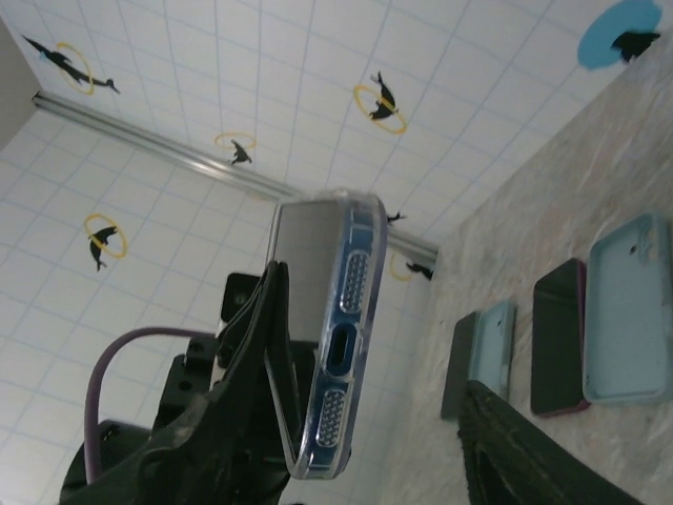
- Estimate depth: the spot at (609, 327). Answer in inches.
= 13.1
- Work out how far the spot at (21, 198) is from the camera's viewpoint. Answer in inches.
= 32.3
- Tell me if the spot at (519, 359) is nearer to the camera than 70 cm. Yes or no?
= Yes
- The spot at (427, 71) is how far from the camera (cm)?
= 56.5
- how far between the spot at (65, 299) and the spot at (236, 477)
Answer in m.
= 0.733
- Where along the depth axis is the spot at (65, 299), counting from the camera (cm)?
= 77.5
